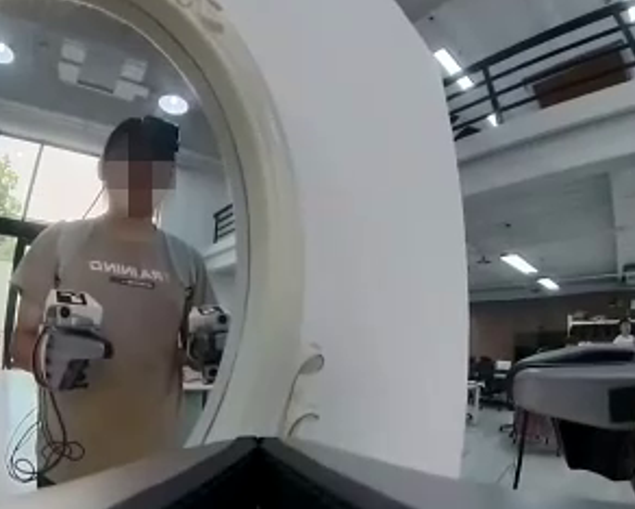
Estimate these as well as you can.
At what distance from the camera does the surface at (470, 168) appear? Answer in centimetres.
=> 282.4 centimetres
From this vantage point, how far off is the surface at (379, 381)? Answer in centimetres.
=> 49.0 centimetres
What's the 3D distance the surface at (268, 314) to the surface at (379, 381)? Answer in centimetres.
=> 28.4 centimetres
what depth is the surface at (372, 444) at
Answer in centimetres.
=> 46.5 centimetres
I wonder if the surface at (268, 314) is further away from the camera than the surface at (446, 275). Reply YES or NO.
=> NO
